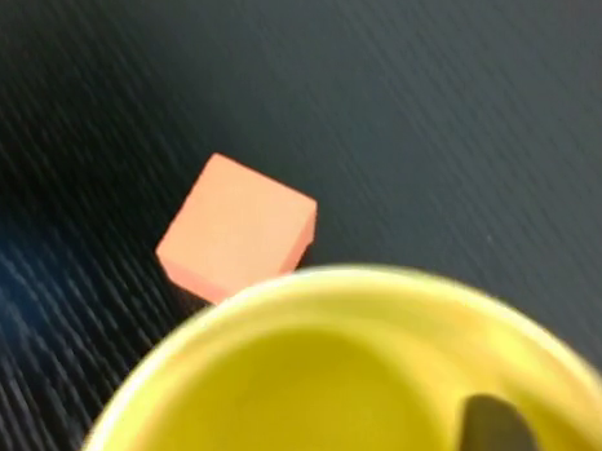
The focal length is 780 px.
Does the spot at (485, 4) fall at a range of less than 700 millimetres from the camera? Yes.
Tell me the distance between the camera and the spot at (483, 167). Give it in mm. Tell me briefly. Estimated at 274 millimetres.
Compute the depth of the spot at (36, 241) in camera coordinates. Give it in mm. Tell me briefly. Somewhere near 259 millimetres.
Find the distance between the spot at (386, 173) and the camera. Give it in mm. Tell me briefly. Maybe 272 millimetres.
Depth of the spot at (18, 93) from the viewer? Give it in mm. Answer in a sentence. I'd estimate 276 millimetres.
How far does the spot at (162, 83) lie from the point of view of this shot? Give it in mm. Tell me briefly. Maybe 279 millimetres.
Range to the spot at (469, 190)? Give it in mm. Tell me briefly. Somewhere near 271 millimetres.
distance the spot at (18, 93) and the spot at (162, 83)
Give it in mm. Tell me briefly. roughly 51 millimetres
